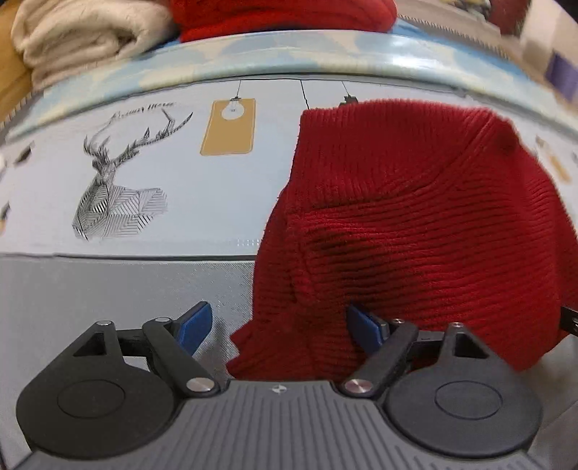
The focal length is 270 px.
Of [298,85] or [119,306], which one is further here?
[298,85]

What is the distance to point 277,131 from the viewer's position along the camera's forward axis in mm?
299

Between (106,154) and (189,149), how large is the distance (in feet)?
0.432

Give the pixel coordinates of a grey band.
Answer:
(108, 289)

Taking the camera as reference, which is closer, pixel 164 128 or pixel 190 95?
pixel 164 128

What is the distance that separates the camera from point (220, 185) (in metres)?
0.255

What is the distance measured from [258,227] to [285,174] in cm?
6.8

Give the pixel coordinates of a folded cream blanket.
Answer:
(83, 39)

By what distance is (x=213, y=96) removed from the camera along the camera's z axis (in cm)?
34.9

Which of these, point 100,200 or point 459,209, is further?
point 100,200

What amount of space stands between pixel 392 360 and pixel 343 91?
0.397 m

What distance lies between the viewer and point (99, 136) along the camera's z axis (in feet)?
1.052

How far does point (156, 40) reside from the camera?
1.633 feet

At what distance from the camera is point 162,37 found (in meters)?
0.508

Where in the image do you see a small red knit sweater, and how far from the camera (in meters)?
(415,224), 0.144 meters

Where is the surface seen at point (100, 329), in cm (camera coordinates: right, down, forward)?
(-6.9, 3.3, 8.2)

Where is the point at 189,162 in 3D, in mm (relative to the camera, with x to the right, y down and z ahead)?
(-101, -86, 273)

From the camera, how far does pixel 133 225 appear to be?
23.2cm

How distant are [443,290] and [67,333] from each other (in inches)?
11.18

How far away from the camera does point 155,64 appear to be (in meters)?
0.463
